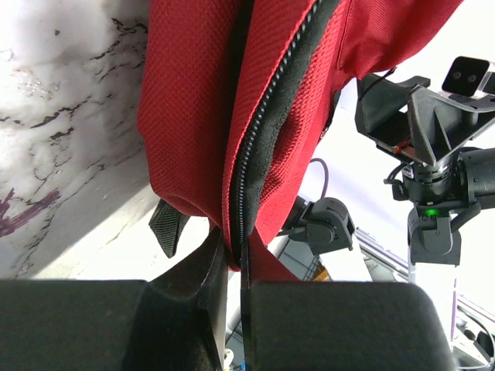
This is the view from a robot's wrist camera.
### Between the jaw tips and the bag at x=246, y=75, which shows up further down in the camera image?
The jaw tips.

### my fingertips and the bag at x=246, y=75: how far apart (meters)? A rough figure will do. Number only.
0.08

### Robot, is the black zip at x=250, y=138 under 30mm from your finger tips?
No.

